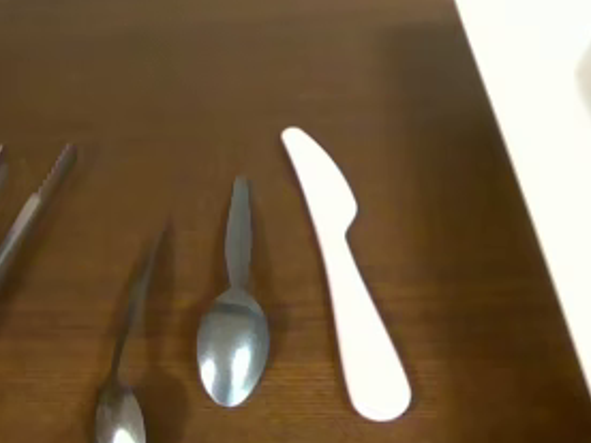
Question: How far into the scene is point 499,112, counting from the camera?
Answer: 29.7 centimeters

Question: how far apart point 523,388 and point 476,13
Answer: 20.2 centimeters

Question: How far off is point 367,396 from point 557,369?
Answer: 7.1 centimeters

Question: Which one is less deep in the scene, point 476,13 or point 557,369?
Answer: point 557,369

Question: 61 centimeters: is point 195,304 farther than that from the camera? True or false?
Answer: false

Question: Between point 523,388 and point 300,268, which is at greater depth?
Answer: point 300,268

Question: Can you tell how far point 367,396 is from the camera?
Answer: 25.9 centimeters

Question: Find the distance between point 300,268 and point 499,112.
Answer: 10.8 centimeters

